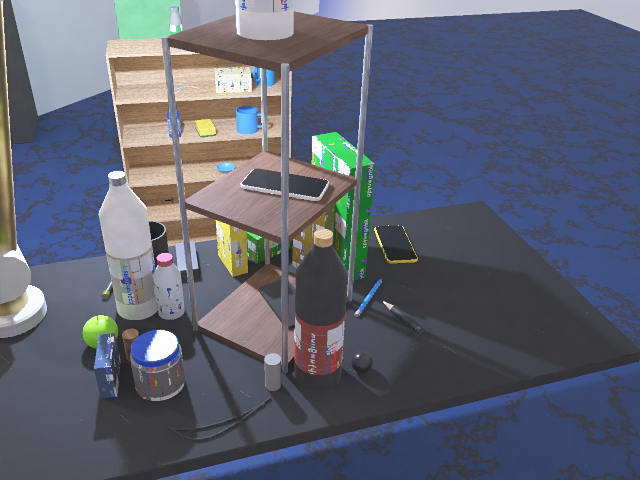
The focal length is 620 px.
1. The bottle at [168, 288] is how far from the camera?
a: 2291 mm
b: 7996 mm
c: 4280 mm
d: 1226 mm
d
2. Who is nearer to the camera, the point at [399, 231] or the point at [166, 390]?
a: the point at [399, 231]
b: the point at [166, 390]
b
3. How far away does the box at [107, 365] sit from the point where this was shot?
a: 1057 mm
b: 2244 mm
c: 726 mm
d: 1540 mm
a
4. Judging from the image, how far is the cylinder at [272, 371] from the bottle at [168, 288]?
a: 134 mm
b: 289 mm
b
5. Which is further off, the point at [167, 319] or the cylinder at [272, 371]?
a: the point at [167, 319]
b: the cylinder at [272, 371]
a
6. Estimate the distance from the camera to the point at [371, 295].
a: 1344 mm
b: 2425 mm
a
